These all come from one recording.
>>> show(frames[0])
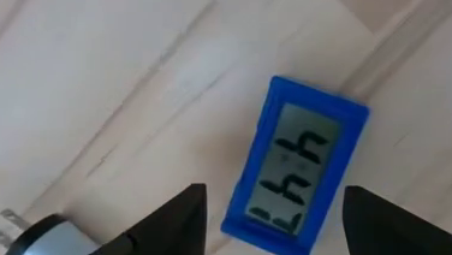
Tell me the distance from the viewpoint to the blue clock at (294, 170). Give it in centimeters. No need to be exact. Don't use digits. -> fourteen centimetres
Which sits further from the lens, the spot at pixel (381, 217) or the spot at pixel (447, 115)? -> the spot at pixel (447, 115)
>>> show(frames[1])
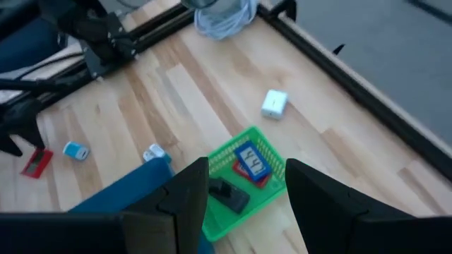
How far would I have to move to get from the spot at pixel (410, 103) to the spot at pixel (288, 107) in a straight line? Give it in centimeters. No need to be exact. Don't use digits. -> one hundred twenty-nine centimetres
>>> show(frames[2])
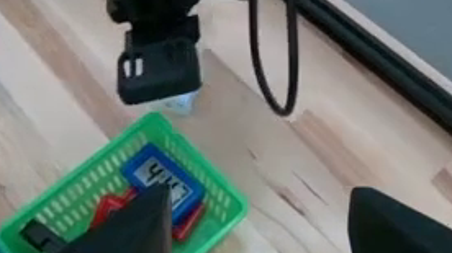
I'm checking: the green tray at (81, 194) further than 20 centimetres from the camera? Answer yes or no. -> yes
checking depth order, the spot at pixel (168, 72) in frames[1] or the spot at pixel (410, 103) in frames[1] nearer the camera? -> the spot at pixel (168, 72) in frames[1]
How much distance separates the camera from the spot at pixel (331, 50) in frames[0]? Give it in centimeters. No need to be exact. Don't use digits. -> fourteen centimetres
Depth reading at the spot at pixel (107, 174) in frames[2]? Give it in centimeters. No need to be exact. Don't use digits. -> forty-two centimetres
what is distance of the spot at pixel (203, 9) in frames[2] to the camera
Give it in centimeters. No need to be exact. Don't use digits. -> fifty-five centimetres
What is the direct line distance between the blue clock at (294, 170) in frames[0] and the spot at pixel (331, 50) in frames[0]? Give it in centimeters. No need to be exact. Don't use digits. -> four centimetres
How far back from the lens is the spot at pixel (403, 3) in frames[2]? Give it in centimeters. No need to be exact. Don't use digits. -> one hundred seventy-one centimetres
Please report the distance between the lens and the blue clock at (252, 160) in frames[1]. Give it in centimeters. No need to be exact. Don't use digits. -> thirty-eight centimetres
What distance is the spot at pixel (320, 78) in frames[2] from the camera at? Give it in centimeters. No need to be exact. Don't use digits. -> fifty centimetres
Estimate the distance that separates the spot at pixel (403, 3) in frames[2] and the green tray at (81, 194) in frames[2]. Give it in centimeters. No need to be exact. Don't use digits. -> one hundred fifty-three centimetres
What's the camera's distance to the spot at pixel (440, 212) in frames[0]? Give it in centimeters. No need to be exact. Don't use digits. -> fourteen centimetres
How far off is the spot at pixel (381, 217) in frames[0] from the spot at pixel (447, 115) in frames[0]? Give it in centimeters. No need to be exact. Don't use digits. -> seven centimetres
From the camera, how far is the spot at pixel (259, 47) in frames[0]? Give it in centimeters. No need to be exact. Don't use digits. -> fifteen centimetres
